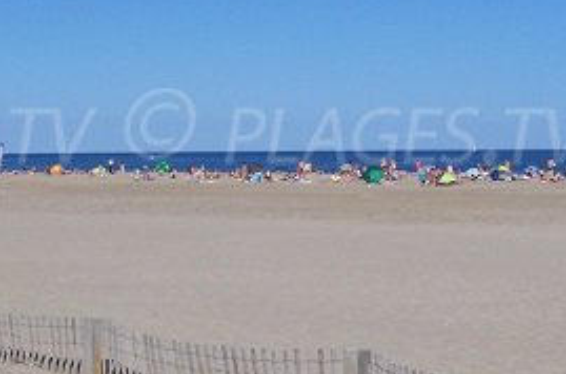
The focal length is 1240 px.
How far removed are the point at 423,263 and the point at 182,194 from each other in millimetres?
31845

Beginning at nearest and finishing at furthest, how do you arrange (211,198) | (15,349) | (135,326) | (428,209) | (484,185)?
(15,349) → (135,326) → (428,209) → (211,198) → (484,185)

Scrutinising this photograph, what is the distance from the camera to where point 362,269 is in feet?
72.8

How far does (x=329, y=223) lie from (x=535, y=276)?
46.7ft

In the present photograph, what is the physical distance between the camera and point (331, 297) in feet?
60.7

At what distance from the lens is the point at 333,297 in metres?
18.5

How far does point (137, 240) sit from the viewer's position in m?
28.5

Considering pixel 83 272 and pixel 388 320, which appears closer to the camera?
pixel 388 320

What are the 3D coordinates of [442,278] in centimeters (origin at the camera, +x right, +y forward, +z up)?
(266, 2085, -152)

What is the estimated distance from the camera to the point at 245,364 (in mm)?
10447

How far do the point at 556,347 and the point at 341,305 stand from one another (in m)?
4.26

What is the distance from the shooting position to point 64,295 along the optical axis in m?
18.6

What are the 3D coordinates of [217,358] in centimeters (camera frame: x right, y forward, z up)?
(-56, 1060, -146)

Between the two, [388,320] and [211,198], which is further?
[211,198]

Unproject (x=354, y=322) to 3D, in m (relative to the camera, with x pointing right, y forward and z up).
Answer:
(0.91, 15.89, -1.73)

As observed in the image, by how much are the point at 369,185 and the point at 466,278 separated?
43.8m

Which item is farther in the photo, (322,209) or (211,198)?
(211,198)

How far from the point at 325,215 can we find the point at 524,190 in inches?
812

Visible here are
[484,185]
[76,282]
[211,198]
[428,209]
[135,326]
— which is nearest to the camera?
[135,326]

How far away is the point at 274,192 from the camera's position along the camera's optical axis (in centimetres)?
5684

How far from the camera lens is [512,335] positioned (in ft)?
48.4

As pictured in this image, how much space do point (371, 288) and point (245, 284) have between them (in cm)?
208

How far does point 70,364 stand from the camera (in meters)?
11.8
